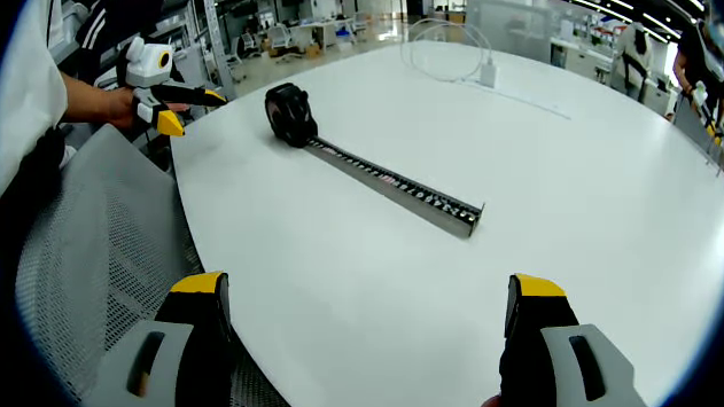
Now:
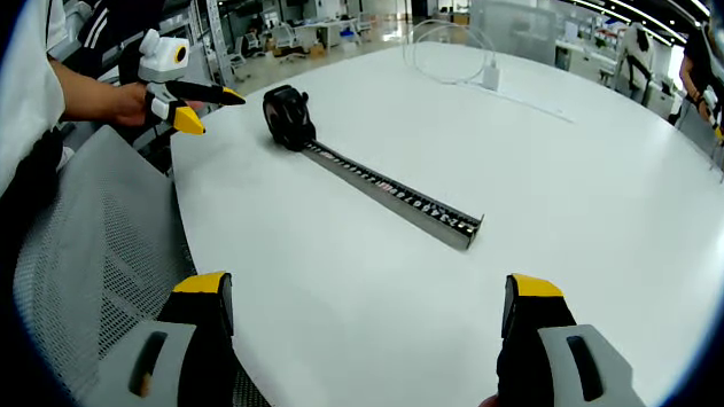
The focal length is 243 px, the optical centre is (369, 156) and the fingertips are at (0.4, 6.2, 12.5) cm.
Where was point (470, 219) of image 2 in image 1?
[471, 209]
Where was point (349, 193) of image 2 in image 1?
[352, 186]
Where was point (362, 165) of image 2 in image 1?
[364, 159]
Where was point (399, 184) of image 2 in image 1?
[401, 176]
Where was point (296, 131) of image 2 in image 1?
[298, 127]
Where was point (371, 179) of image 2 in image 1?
[374, 172]
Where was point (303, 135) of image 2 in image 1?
[305, 132]
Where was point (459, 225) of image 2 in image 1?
[461, 214]
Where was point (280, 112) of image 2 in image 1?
[283, 110]
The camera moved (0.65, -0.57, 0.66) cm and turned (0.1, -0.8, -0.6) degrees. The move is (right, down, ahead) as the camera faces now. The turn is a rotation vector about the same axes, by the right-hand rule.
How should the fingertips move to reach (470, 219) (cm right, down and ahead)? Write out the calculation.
Same point in image 1: (471, 209)
Lens distortion: small
Corrected for the turn = (471, 209) rotated by (-0.1, 0.8, 0.6) degrees = (474, 211)
Parallax in y = 211 - 219 = -8 px, too small to triangulate
Depth ≈ 19.1 cm
Right of the camera ≈ 8.6 cm
Down from the camera ≈ 5.4 cm
From the fingertips = (right, down, depth) - fingertips = (8.6, 5.4, 19.1) - (0.4, 6.2, 12.5) = (8.2, -0.8, 6.6) cm
If I closed now, would that point be between the fingertips? no
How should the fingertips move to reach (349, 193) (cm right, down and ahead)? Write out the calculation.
Same point in image 1: (352, 186)
Lens distortion: small
Corrected for the turn = (352, 186) rotated by (-0.1, 0.8, 0.6) degrees = (355, 186)
Parallax in y = 186 - 193 = -7 px, too small to triangulate
Depth ≈ 25.3 cm
Right of the camera = (x - centre x) × depth / focal length = (349 - 369) × 25.3 / 243 = -2.1 cm
Down from the camera = (y - centre y) × depth / focal length = (193 - 156) × 25.3 / 243 = 3.9 cm
From the fingertips = (right, down, depth) - fingertips = (-2.1, 3.9, 25.3) - (0.4, 6.2, 12.5) = (-2.5, -2.3, 12.8) cm
If I closed now, would that point be between the fingertips? no
